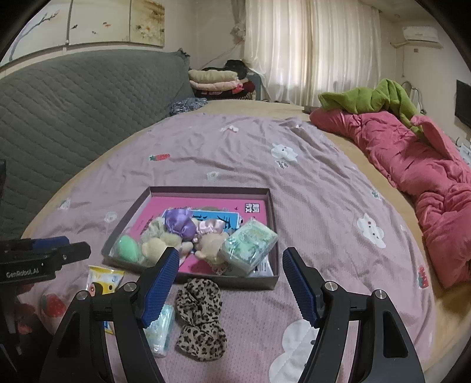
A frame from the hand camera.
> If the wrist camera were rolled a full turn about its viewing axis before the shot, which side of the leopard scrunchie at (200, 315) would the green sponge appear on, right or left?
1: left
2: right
1
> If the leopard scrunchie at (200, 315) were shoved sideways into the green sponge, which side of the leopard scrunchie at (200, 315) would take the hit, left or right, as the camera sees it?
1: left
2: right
1
